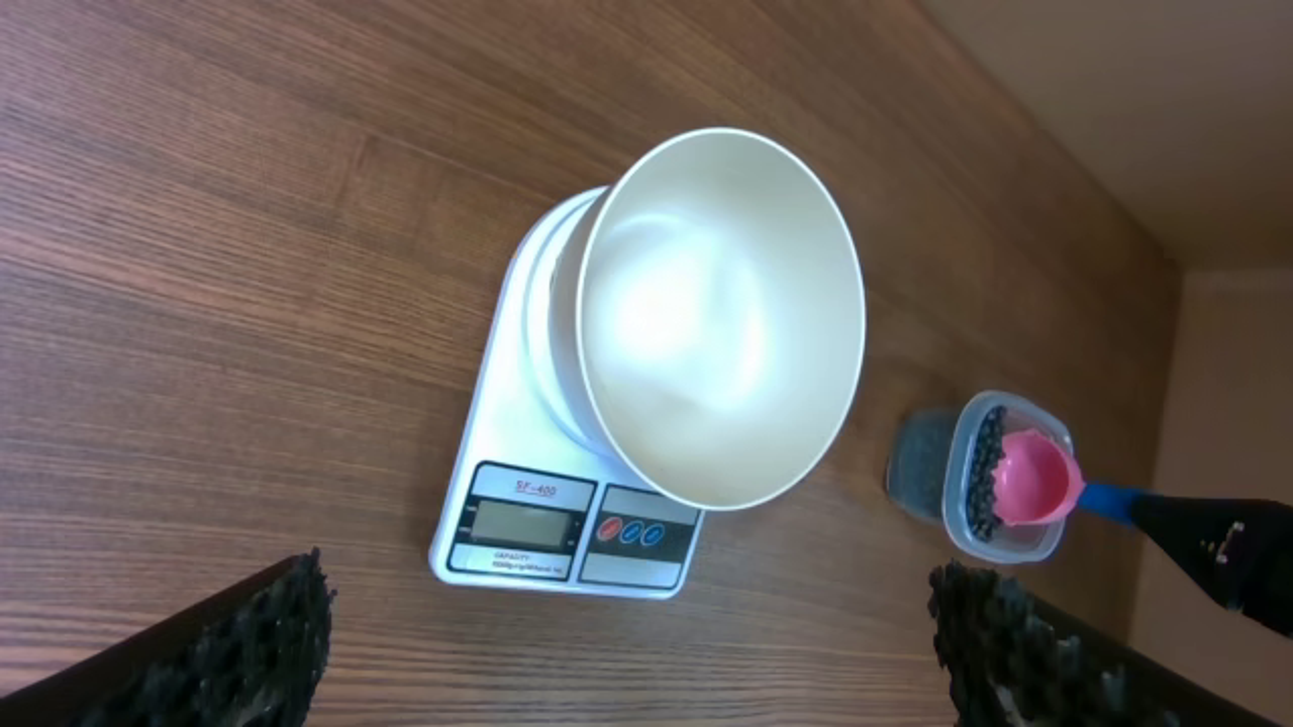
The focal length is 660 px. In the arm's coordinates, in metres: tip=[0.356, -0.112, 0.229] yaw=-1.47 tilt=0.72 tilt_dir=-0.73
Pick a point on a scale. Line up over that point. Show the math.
Scale: pixel (558, 526)
Spot straight below the gripper: (355, 435)
Gap right in the picture ~ 0.095 m
Gap up in the picture ~ -0.049 m
Picture right, in the arm's axes = (cos(yaw), sin(yaw)) = (cos(-1.47), sin(-1.47)) = (0.101, -0.995)
Picture up, in the arm's axes = (-sin(yaw), cos(yaw)) = (0.995, 0.101)
Move = gap right * picture right + gap up * picture up = 0.095 * (0.101, -0.995) + (-0.049) * (0.995, 0.101) = (-0.039, -0.099) m
New position = tip + move = (0.356, -0.112) + (-0.039, -0.099) = (0.317, -0.211) m
Distance to move = sqrt((-0.039)**2 + (-0.099)**2) = 0.106 m
Lined up before moving (within 0.02 m)? 0.106 >= 0.02, so no
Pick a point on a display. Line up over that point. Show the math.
Display: pixel (514, 524)
Spot straight below the gripper: (355, 435)
Gap right in the picture ~ 0.071 m
Gap up in the picture ~ -0.045 m
Picture right, in the arm's axes = (cos(yaw), sin(yaw)) = (cos(-1.47), sin(-1.47)) = (0.101, -0.995)
Picture up, in the arm's axes = (-sin(yaw), cos(yaw)) = (0.995, 0.101)
Move = gap right * picture right + gap up * picture up = 0.071 * (0.101, -0.995) + (-0.045) * (0.995, 0.101) = (-0.038, -0.075) m
New position = tip + move = (0.356, -0.112) + (-0.038, -0.075) = (0.318, -0.187) m
Distance to move = sqrt((-0.038)**2 + (-0.075)**2) = 0.084 m
Lined up before moving (within 0.02 m)? 0.084 >= 0.02, so no
